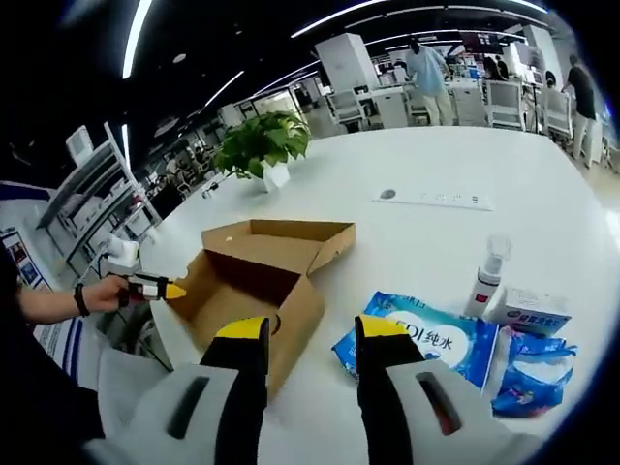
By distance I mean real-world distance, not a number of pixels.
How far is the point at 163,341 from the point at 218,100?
6.68 m

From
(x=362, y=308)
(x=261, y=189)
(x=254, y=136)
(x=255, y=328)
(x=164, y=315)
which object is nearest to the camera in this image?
(x=255, y=328)

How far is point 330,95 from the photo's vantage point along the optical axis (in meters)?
2.71

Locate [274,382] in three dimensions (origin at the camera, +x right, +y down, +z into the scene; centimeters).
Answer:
(-4.7, 19.8, 20.8)

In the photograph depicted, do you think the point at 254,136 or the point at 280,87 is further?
the point at 280,87

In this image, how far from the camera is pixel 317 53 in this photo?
405.8 cm

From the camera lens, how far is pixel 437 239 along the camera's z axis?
1.004 feet

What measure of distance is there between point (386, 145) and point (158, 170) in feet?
19.67

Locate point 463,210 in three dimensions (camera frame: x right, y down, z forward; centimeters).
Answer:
(30.3, -3.6, 32.3)

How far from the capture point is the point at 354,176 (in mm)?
597

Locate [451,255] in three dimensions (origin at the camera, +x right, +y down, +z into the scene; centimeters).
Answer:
(22.7, 4.2, 27.1)

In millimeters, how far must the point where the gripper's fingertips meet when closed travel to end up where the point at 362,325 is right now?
41

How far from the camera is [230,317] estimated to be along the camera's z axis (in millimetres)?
346

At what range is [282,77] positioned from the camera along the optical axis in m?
4.86

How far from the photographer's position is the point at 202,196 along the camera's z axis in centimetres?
120.2

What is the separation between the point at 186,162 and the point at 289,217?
5.93m

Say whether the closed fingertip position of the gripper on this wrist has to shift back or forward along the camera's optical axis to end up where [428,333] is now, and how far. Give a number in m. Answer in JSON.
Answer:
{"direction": "forward", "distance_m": 0.047}

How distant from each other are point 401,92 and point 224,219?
2.81 metres

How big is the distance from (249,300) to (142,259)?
104.2 cm

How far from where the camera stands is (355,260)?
1.159 ft

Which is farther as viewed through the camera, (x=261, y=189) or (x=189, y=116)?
(x=189, y=116)

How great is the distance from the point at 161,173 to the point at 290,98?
14.349 ft

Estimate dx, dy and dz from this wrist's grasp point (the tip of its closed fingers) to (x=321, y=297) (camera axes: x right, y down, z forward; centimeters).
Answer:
(0.4, 4.3, 15.3)

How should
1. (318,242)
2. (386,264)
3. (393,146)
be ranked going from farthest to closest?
(393,146)
(318,242)
(386,264)

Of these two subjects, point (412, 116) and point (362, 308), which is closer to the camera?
point (362, 308)

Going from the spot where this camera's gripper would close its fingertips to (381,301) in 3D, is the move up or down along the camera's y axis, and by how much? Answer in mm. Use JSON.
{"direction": "down", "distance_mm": 36}

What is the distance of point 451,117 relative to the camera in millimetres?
1809
